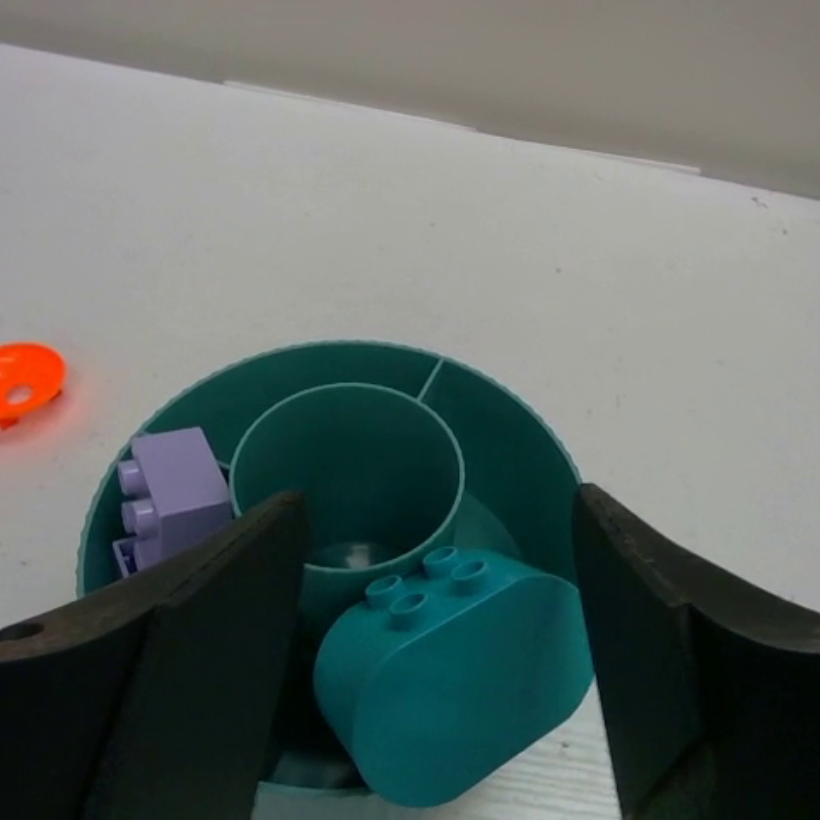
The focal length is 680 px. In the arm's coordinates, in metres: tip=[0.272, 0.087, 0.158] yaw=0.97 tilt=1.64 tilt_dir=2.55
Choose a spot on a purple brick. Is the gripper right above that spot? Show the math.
Purple brick: pixel (173, 482)
Going straight down, the gripper lands at: (433, 551)
Offset right in the image ≈ -0.069 m
Offset up in the image ≈ 0.022 m
Image right, in the arm's axes = (cos(yaw), sin(yaw)) = (cos(0.97), sin(0.97)) = (0.565, 0.825)
Image up, in the arm's axes = (-sin(yaw), cos(yaw)) = (-0.825, 0.565)
Move = offset right × image right + offset up × image up = -0.069 × (0.565, 0.825) + 0.022 × (-0.825, 0.565) = (-0.057, -0.044) m
Target = tip + move = (0.272, 0.087) + (-0.057, -0.044) = (0.215, 0.043) m
Distance to move = √((-0.057)² + (-0.044)²) = 0.072 m
Lined up (within 0.02 m)? 0.072 ≥ 0.02, so no
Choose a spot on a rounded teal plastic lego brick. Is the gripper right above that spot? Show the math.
Rounded teal plastic lego brick: pixel (438, 682)
Going straight down, the gripper lands at: (433, 551)
Offset right in the image ≈ 0.002 m
Offset up in the image ≈ -0.033 m
Image right, in the arm's axes = (cos(yaw), sin(yaw)) = (cos(0.97), sin(0.97)) = (0.565, 0.825)
Image up, in the arm's axes = (-sin(yaw), cos(yaw)) = (-0.825, 0.565)
Move = offset right × image right + offset up × image up = 0.002 × (0.565, 0.825) + (-0.033) × (-0.825, 0.565) = (0.028, -0.017) m
Target = tip + move = (0.272, 0.087) + (0.028, -0.017) = (0.300, 0.070) m
Distance to move = √(0.028² + (-0.017)²) = 0.033 m
Lined up (within 0.02 m)? 0.033 ≥ 0.02, so no
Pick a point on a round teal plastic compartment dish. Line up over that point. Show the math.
Round teal plastic compartment dish: pixel (521, 479)
Going straight down, the gripper lands at: (433, 551)
Offset right in the image ≈ 0.033 m
Offset up in the image ≈ 0.061 m
Image right, in the arm's axes = (cos(yaw), sin(yaw)) = (cos(0.97), sin(0.97)) = (0.565, 0.825)
Image up, in the arm's axes = (-sin(yaw), cos(yaw)) = (-0.825, 0.565)
Move = offset right × image right + offset up × image up = 0.033 × (0.565, 0.825) + 0.061 × (-0.825, 0.565) = (-0.032, 0.062) m
Target = tip + move = (0.272, 0.087) + (-0.032, 0.062) = (0.240, 0.149) m
Distance to move = √((-0.032)² + 0.062²) = 0.070 m
Already lined up (within 0.02 m)? 0.070 ≥ 0.02, so no
